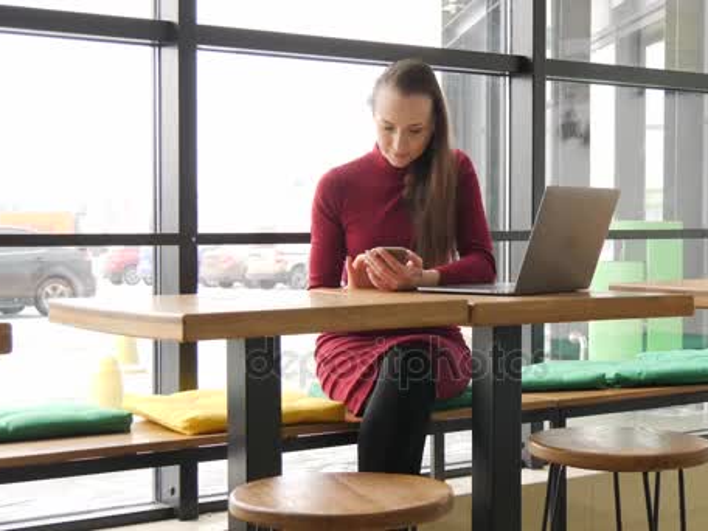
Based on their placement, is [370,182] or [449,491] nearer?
[449,491]

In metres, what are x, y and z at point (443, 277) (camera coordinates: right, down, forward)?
(0.20, 0.03, 2.57)

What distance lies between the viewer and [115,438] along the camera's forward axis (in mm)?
2377

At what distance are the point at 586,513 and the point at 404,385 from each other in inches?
54.7

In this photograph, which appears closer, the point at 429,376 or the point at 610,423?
the point at 429,376

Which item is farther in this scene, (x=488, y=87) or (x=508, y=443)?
(x=488, y=87)

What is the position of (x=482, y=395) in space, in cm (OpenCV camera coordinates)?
(25, 25, 225)

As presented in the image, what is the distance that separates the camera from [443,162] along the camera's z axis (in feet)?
8.89

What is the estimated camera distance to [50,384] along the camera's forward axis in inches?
116

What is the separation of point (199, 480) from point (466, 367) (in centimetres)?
93

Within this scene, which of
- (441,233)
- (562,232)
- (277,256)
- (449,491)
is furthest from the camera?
(277,256)

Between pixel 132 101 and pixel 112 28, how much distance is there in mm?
205

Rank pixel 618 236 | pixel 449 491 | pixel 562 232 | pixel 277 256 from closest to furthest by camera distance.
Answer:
1. pixel 449 491
2. pixel 562 232
3. pixel 277 256
4. pixel 618 236

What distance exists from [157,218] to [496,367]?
3.96 feet

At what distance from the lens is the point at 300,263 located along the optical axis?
330 cm

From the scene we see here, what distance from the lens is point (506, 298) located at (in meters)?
2.08

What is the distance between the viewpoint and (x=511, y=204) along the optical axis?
145 inches

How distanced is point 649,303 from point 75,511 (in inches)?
62.7

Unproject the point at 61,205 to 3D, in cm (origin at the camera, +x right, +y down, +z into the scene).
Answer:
(-73, -15, 292)

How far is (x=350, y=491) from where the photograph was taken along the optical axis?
1.83 meters

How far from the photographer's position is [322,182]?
2.72m

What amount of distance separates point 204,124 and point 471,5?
1.03 metres

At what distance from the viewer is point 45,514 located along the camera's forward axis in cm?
294
